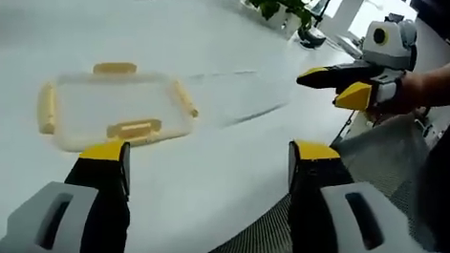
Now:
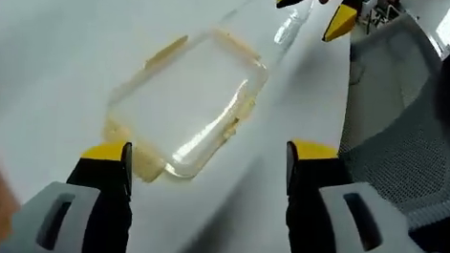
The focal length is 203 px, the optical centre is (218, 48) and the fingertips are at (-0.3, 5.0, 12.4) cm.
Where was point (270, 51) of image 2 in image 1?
[216, 117]
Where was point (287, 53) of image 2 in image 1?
[238, 124]
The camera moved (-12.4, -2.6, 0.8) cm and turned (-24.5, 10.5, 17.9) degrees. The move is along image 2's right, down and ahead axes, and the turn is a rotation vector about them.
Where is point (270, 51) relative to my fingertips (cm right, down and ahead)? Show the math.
Same point in image 1: (216, 117)
Lens distortion: small
Corrected for the turn = (216, 117) rotated by (24.5, -10.5, -17.9) degrees = (187, 32)
Disparity in x = 187 - 270 = -83 px
Pixels from centre = 187 - 218 = -31 px
Depth = (focal length * move right - pixels from centre * move ahead) / disparity = (203 * (-12.4) - (-31) * 0.8) / (-83) = (-2517.2 - (-24.8)) / (-83) = -2492.4 / (-83) = 30.0 cm
Right of the camera ≈ 8.0 cm
Down from the camera ≈ 0.4 cm
From the fingertips = (right, down, depth) - fingertips = (8.0, 0.4, 30.0) - (-0.3, 5.0, 12.4) = (8.3, -4.6, 17.6) cm
If I closed now, would that point be between the fingertips? no
